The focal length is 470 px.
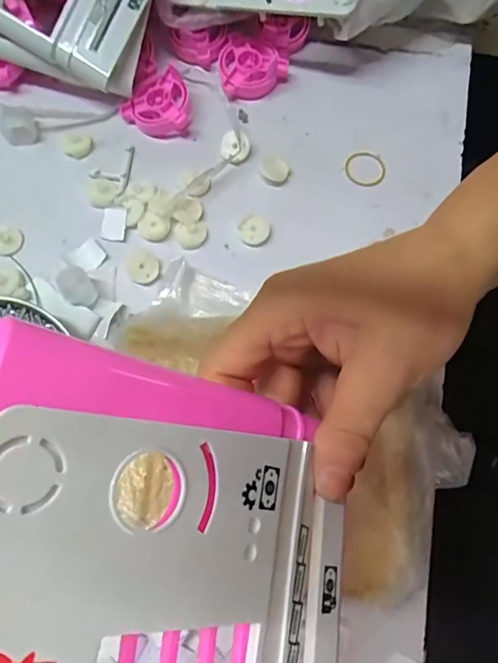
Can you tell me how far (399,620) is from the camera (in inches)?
10.95

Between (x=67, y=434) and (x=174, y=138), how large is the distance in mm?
309

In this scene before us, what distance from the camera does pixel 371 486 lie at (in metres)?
0.260

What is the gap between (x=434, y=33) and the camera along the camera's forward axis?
39.2 cm

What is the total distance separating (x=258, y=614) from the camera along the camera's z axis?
0.507ft

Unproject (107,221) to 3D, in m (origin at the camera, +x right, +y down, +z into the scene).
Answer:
(-0.105, -0.081, 0.349)

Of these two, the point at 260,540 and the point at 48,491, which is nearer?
the point at 48,491

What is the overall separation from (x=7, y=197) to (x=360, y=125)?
0.917 ft

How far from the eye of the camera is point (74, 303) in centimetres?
32.5

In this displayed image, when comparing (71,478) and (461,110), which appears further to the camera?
(461,110)

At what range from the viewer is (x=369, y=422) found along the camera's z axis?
178 millimetres

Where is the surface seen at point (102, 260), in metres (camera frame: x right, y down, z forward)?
(-0.106, -0.051, 0.341)

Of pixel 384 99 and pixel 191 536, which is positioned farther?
pixel 384 99

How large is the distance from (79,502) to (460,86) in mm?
420

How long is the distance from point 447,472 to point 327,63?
1.093 feet

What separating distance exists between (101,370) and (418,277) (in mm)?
118

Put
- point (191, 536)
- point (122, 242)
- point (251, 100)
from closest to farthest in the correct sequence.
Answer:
point (191, 536) → point (122, 242) → point (251, 100)

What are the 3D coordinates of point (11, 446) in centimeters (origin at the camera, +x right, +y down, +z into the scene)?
(-5.7, 2.8, 11.3)

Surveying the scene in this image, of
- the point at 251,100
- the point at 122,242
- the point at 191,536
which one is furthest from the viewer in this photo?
the point at 251,100

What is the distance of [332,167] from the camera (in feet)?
1.215

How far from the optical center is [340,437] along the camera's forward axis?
0.180m

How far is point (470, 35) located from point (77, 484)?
18.00 inches

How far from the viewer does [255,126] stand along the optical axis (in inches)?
14.80
